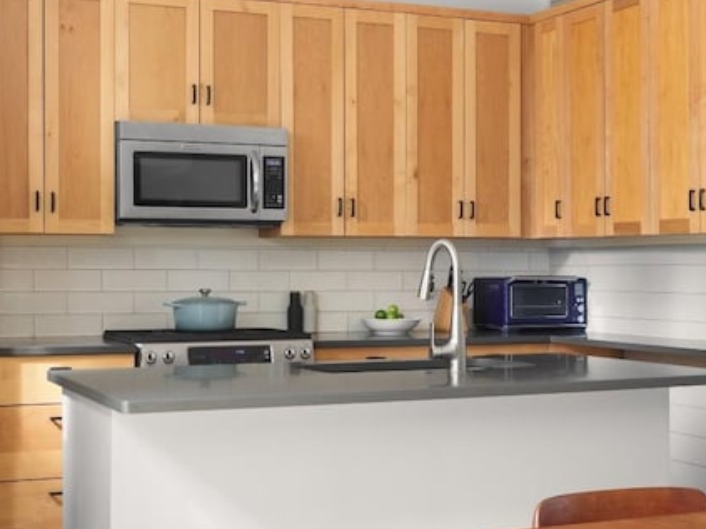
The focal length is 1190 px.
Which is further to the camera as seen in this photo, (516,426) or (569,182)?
(569,182)

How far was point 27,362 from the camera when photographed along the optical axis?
4571 millimetres

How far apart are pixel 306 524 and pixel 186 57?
8.74 feet

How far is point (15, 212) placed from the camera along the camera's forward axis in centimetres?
485

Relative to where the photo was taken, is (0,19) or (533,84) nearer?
(0,19)

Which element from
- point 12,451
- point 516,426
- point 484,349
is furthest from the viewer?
point 484,349

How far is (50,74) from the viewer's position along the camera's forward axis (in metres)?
4.91

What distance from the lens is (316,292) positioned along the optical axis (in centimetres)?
571

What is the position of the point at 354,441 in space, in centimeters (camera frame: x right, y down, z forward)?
(0, 46, 310)

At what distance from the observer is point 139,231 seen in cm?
536

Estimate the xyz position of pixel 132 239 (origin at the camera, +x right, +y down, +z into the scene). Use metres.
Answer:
(-0.99, -0.11, 5.36)

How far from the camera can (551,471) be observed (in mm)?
3378

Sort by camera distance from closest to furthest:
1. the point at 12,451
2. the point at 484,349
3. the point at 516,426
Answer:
the point at 516,426
the point at 12,451
the point at 484,349

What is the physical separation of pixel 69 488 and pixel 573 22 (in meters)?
3.35

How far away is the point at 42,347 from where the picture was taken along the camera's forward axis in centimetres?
457

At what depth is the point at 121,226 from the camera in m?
5.18

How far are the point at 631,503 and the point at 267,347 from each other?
108 inches

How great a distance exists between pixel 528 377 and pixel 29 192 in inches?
99.4

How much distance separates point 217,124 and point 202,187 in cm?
29

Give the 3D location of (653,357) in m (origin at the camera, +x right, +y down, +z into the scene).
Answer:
(1.30, 0.40, 5.16)

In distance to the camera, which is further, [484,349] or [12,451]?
[484,349]

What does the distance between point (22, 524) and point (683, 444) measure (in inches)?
112

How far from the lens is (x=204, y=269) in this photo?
5492mm
